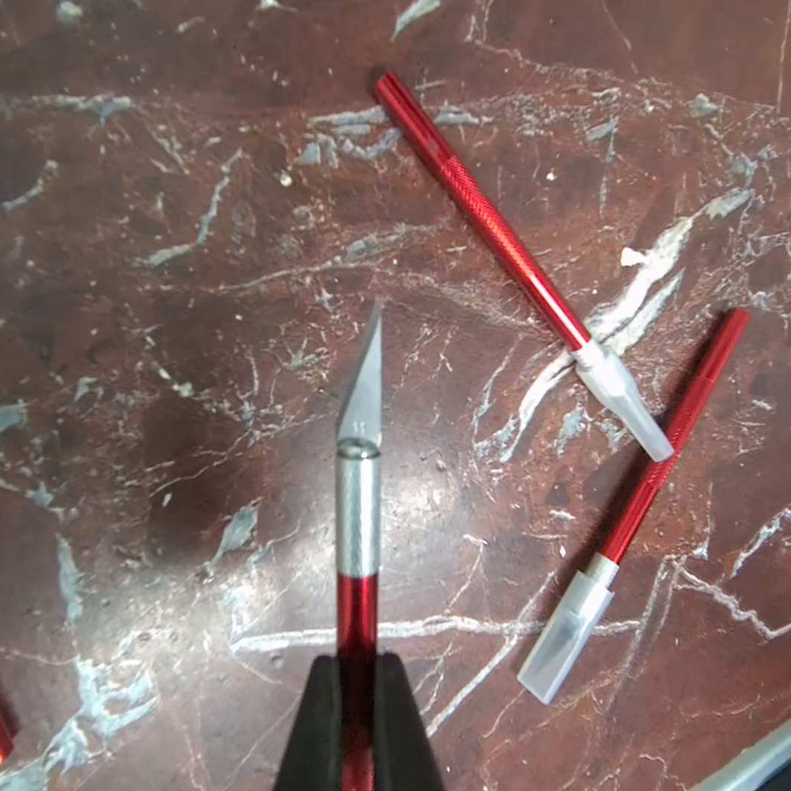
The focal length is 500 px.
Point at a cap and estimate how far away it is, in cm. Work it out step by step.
Location: (604, 374)
Edge pixels: (582, 347), (670, 456)
Apparent span = sqrt((670 - 582)**2 + (456 - 347)**2) = 140 px
Actual span ~ 4.7 cm
Depth = focal length * actual span / apparent span = 500 * 4.7 / 140 = 16.8 cm
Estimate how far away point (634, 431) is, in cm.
16.5
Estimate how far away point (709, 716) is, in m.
0.200
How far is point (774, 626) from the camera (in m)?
0.205
